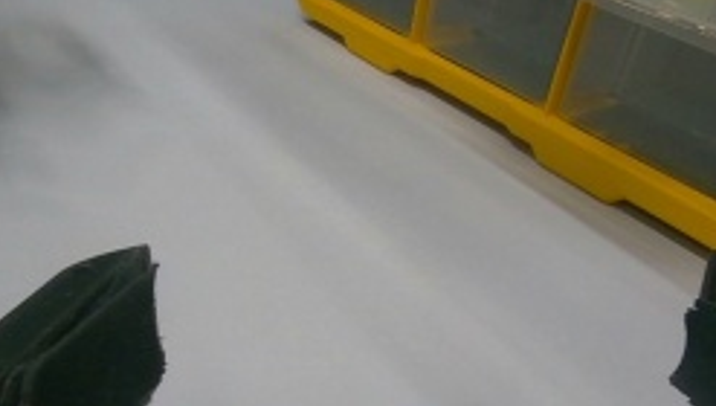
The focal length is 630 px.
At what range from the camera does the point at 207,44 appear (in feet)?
1.549

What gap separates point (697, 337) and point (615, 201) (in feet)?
0.894

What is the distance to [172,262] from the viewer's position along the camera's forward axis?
0.261 m

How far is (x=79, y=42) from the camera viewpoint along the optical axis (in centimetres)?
45.0

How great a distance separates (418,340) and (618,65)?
191 millimetres

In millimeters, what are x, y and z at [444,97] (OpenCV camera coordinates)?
(61, -73, 443)

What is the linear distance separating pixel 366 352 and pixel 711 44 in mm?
204

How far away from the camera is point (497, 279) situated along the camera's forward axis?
276mm

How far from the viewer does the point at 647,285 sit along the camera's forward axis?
0.285 m

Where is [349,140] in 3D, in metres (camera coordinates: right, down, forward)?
(-0.005, -0.036, 0.372)

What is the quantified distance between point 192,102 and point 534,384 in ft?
0.868

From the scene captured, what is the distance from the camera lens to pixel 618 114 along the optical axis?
337 mm

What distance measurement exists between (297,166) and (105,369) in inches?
10.37

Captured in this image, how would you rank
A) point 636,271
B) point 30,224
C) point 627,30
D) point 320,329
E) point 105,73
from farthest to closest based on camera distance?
point 105,73 > point 627,30 > point 636,271 > point 30,224 > point 320,329

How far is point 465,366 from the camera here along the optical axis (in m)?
0.229

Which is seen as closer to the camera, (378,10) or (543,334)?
(543,334)

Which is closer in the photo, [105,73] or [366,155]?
[366,155]

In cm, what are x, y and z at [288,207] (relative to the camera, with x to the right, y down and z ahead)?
(-3.3, 0.2, 30.6)

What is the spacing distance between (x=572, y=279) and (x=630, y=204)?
0.088 meters

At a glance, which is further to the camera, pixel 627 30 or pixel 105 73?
pixel 105 73

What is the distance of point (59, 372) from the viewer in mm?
69

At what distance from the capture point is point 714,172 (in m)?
0.303

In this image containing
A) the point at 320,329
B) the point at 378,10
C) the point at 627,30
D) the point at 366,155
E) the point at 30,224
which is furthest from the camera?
the point at 378,10
